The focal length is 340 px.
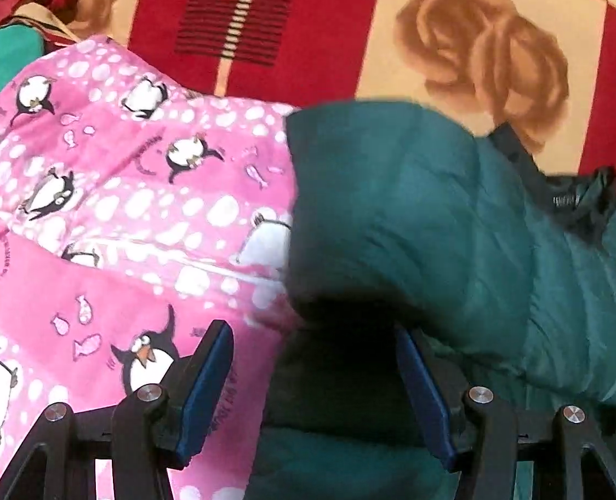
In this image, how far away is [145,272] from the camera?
17.6 centimetres

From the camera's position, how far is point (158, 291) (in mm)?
175

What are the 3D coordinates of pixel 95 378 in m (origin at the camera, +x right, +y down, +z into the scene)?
(-0.110, 0.066, 0.141)

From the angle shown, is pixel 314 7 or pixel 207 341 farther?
pixel 314 7

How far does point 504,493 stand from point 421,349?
0.183ft

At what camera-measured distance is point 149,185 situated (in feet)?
0.711

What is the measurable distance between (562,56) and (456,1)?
0.430 ft

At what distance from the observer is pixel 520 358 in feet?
0.445

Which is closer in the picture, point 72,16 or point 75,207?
point 75,207

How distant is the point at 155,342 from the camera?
15.8 cm

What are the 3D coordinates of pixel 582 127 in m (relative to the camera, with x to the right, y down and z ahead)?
(0.304, -0.136, 0.264)

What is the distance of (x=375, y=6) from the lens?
10.37 inches

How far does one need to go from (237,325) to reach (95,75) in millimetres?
281

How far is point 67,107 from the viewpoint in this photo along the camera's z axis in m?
0.231

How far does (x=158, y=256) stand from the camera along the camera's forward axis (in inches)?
7.07

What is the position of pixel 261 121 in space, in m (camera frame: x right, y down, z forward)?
(-0.040, -0.109, 0.271)

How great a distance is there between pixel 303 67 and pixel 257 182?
0.150 m

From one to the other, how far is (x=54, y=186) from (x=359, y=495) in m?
0.274

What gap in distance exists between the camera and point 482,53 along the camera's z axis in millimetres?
260

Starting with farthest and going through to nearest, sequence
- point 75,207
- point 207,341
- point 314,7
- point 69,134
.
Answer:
point 314,7 → point 69,134 → point 75,207 → point 207,341

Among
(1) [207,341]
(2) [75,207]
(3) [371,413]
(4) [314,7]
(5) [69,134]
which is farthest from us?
(4) [314,7]

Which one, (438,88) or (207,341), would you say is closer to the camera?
(207,341)

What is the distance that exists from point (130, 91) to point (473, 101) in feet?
1.094
